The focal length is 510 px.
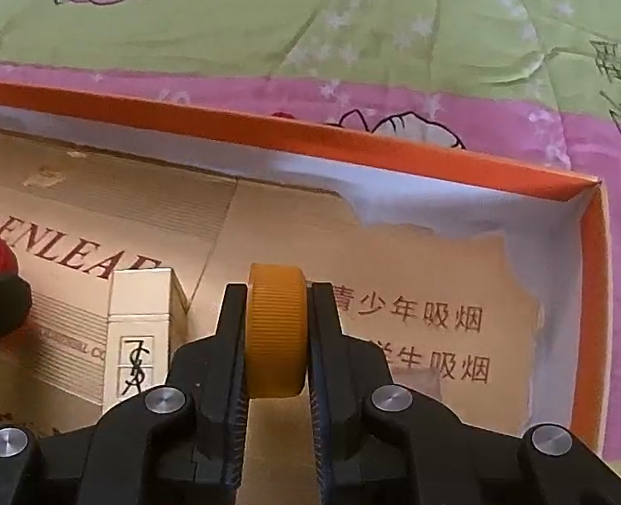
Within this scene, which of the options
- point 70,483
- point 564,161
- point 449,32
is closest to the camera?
point 70,483

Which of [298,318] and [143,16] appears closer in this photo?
[298,318]

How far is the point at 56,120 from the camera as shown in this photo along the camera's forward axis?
0.168m

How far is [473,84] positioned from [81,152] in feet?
0.507

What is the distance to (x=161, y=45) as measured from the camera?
20.7 centimetres

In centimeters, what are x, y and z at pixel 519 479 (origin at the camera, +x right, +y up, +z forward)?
(3.3, -3.7, 7.1)

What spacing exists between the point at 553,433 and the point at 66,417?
0.418 feet

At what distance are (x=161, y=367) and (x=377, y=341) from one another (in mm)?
59

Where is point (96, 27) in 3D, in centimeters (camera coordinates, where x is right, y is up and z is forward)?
(-10.5, 10.7, 21.8)

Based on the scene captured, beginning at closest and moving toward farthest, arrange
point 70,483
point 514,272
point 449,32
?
point 70,483 → point 514,272 → point 449,32

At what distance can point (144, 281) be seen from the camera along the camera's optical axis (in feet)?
0.447

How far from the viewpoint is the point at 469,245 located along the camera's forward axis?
0.152 meters

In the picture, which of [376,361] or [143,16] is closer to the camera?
[376,361]

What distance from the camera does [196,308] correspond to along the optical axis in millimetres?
149

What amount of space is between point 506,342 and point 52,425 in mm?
133

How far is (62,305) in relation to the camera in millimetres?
151

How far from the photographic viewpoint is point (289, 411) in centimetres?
13.6

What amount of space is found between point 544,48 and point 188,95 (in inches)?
6.08

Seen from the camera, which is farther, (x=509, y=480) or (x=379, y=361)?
(x=379, y=361)

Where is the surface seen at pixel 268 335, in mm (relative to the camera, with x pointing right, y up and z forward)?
(-8, -17, 103)

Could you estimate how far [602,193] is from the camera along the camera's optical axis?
0.408 feet

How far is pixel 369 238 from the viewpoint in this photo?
157 mm

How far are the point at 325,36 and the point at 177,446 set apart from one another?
17.6 centimetres
